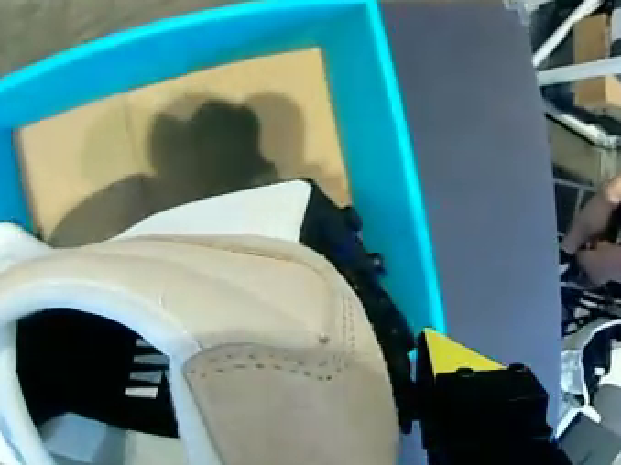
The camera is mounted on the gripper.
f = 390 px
From the camera, how far is the point at x=504, y=101? Tell me briefly.
Answer:
The camera is 44.9 centimeters from the point at x=504, y=101.
Please tell me the depth of the point at x=607, y=11 as seen from the camera. Tell me briefly.
Answer:
It's 78.6 centimeters away.
Tell me whether the point at x=409, y=453 is closer to the camera than the point at x=317, y=163.
Answer:
No
Please tell me the depth of the point at x=468, y=246 as seen from the camera. Tell me briefly.
Answer:
Estimated at 47.0 centimeters.
Is the point at x=581, y=306 out past 50 centimeters from the camera?
Answer:
Yes
Determine whether the point at x=480, y=313 is located at a distance greater than 30 centimeters from the camera.
Answer:
Yes
